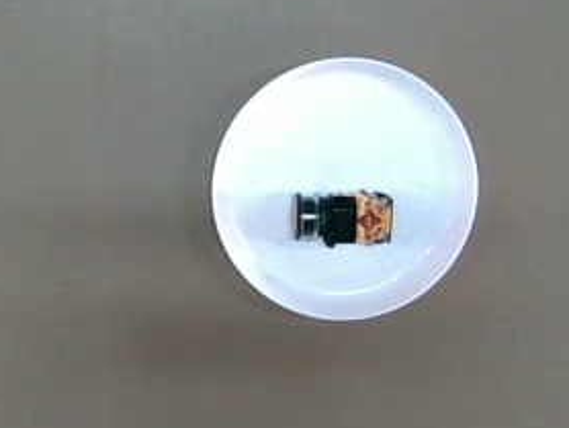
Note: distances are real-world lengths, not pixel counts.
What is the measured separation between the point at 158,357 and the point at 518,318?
0.269 metres

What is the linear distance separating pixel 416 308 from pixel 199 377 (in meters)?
0.170

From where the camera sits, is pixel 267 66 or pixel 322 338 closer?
pixel 267 66

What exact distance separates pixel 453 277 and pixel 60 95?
0.314 m

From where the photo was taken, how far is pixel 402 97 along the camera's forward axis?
558 mm

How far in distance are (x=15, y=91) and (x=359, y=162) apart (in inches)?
9.82

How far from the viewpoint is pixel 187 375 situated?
1.950ft

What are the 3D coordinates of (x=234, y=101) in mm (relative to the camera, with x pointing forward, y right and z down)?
(560, -36, -80)

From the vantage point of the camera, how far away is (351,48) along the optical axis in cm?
55.9

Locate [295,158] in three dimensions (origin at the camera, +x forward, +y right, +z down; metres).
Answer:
(0.566, 0.007, -0.039)

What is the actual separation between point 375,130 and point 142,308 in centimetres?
21.3

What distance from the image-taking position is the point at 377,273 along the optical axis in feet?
1.918

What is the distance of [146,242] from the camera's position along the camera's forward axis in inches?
22.58

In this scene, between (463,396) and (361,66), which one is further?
(463,396)

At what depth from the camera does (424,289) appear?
57.4cm

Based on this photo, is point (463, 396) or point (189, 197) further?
point (463, 396)

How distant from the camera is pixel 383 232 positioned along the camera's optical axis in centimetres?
55.4

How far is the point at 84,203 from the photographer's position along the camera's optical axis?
565 millimetres

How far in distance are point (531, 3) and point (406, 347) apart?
0.859 ft

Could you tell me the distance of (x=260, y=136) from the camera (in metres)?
0.559

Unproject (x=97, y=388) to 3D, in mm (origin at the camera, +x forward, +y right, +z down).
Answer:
(591, -142, 131)
